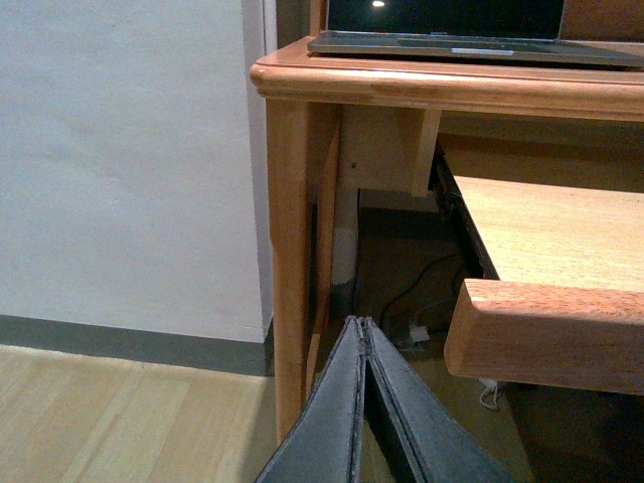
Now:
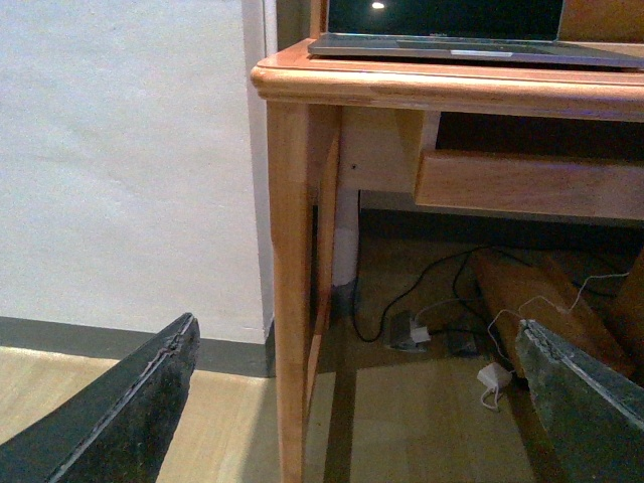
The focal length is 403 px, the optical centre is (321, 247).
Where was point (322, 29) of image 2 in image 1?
[322, 27]
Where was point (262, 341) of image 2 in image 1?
[261, 340]
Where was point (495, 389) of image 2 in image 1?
[494, 389]
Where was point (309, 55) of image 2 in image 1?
[309, 53]
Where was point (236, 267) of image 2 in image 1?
[236, 265]
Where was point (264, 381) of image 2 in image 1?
[263, 380]
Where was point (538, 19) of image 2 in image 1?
[540, 18]
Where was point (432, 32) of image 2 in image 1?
[432, 30]
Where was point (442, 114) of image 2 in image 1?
[443, 112]
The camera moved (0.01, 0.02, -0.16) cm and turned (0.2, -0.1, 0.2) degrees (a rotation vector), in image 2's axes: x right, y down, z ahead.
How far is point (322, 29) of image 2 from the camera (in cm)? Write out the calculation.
Same point in image 1: (322, 27)
Lens distortion: small
With the camera's turn undone = (322, 27) rotated by (-0.2, 0.1, -0.2) degrees = (322, 29)
Parallax in x = 322 - 322 = 0 px, too small to triangulate
Depth ≈ 54.5 cm
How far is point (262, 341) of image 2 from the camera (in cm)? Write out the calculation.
Same point in image 1: (261, 340)
Lens distortion: small
With the camera's turn undone = (261, 340) rotated by (-0.2, 0.1, -0.2) degrees = (262, 342)
Parallax in y = 342 - 341 = 1 px, too small to triangulate
Depth ≈ 87.6 cm
